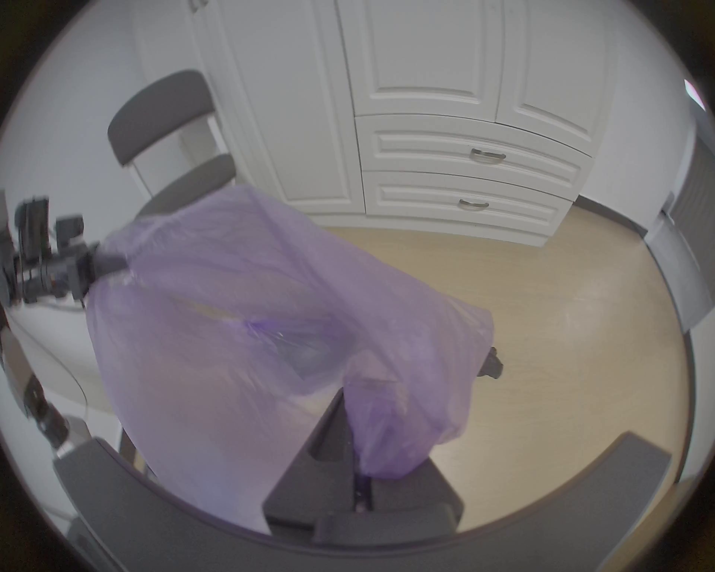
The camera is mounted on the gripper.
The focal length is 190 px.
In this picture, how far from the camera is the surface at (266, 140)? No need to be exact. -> About 53 cm.
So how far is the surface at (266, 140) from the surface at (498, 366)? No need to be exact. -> Just about 93 cm.
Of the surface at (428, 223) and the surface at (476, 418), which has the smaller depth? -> The closer one is the surface at (476, 418).
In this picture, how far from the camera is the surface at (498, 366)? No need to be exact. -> About 33 cm from the camera.
